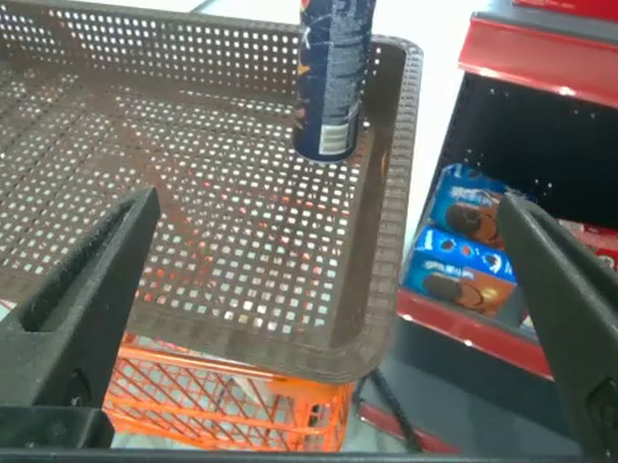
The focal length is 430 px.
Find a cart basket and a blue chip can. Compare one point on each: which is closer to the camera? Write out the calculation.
Cart basket: at (28, 159), depth ≈ 42.8 cm
Blue chip can: at (334, 80), depth ≈ 34.4 cm
Compare the depths: 34.4 < 42.8
Answer: blue chip can
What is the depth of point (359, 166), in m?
0.425
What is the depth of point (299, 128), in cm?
39.4
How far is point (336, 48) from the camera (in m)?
0.323
